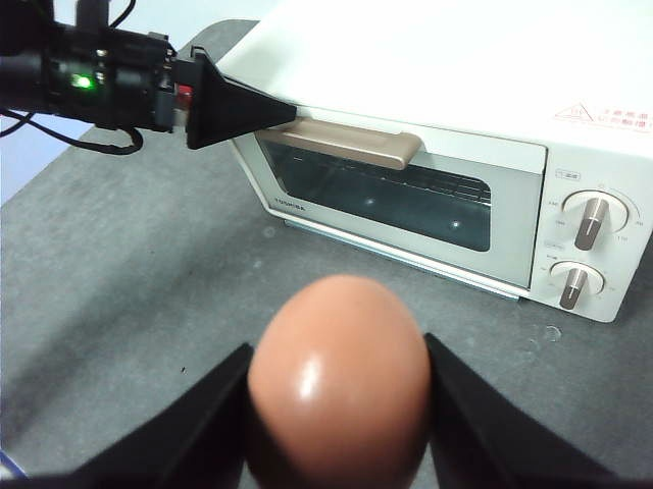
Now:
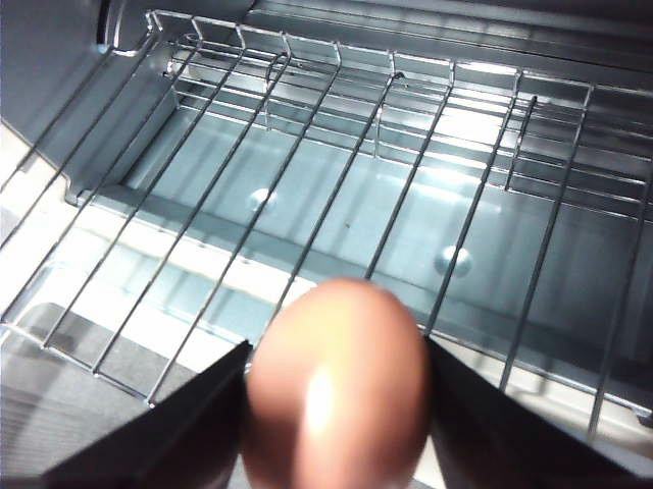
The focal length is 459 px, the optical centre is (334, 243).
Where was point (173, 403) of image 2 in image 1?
on the gripper
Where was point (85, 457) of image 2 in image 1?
on the gripper
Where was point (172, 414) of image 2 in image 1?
on the gripper
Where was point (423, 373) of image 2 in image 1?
on the gripper
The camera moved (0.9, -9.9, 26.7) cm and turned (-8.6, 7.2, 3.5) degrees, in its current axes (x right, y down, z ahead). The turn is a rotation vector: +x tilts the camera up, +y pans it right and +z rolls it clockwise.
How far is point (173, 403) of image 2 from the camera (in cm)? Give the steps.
Same point in image 1: it moves with the camera, so can't triangulate
Depth ≈ 8.7 cm
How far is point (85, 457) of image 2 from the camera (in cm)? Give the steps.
Same point in image 1: it moves with the camera, so can't triangulate
Depth ≈ 7.1 cm
